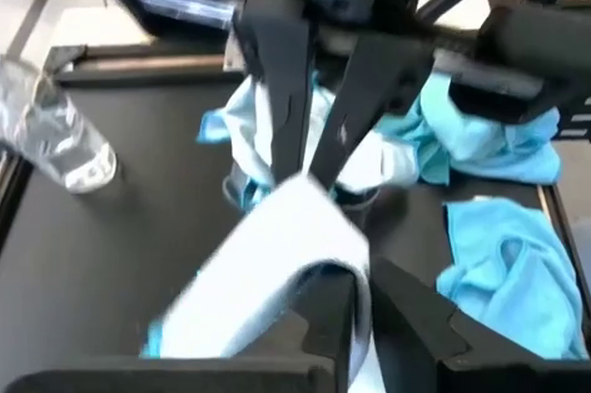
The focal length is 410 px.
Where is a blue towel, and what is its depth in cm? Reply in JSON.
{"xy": [508, 282], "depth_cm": 42.2}
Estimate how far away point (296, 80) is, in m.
0.152
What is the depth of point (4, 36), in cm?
200.5
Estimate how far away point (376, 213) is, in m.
0.524
